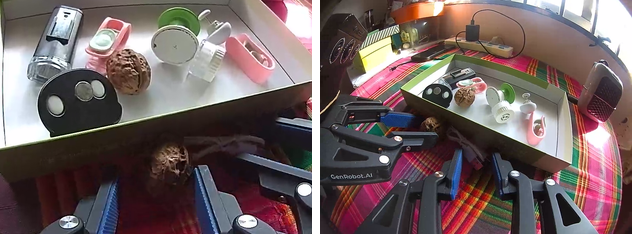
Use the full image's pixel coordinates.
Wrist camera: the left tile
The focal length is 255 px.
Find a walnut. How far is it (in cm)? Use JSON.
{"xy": [128, 71], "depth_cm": 14.5}
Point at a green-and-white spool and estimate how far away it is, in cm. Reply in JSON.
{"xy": [177, 34], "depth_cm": 16.6}
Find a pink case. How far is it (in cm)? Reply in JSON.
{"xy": [250, 59], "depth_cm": 19.4}
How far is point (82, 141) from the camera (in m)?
0.106
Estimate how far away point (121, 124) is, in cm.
10.7
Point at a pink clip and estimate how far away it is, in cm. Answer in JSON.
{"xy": [109, 42], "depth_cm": 15.7}
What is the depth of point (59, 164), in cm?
11.5
